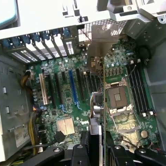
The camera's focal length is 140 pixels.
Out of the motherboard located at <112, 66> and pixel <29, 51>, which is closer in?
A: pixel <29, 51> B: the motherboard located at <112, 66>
A
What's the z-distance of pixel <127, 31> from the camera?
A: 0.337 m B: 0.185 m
A
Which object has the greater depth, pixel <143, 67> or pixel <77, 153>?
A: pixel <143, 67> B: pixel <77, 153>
A
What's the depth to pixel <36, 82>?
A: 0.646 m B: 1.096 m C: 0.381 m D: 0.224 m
C
